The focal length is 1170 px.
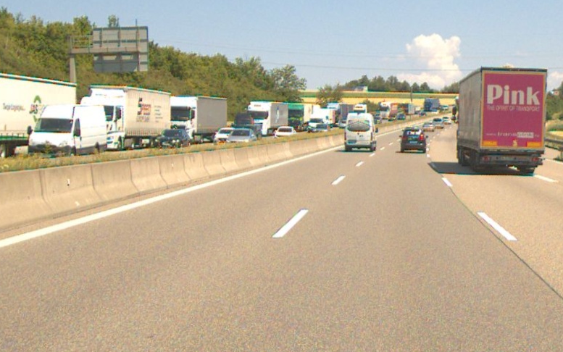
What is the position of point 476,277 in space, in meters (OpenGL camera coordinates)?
(2.14, -1.07, -12.79)

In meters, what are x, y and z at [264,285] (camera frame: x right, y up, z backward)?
(-0.16, -1.06, -11.97)

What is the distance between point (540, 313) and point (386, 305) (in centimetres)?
139

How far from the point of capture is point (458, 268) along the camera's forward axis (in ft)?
44.8

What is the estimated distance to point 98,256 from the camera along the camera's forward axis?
48.2 ft

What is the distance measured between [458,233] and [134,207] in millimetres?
7800

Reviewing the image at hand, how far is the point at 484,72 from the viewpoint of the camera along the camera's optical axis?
43176mm

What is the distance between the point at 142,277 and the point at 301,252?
10.1ft

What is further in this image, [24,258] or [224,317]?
[24,258]

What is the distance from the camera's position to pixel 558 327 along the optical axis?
943 cm

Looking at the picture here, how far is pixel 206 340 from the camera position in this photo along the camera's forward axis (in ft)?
29.1

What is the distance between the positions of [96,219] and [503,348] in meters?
13.3

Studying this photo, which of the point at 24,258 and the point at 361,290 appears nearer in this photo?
the point at 361,290

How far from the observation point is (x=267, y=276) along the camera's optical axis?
12754mm

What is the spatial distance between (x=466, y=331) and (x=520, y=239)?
27.5ft

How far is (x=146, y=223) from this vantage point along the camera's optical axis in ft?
65.7

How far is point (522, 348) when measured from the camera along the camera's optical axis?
335 inches

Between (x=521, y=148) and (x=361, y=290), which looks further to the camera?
(x=521, y=148)

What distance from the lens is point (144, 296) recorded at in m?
11.2

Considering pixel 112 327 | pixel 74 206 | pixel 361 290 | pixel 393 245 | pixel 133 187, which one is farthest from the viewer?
pixel 133 187

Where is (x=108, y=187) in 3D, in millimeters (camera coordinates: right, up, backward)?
(-3619, -220, -25219)

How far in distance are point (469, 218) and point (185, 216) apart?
5.26 metres

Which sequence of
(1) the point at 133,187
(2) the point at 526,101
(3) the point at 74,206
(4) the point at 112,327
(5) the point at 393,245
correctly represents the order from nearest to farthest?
1. (4) the point at 112,327
2. (5) the point at 393,245
3. (3) the point at 74,206
4. (1) the point at 133,187
5. (2) the point at 526,101
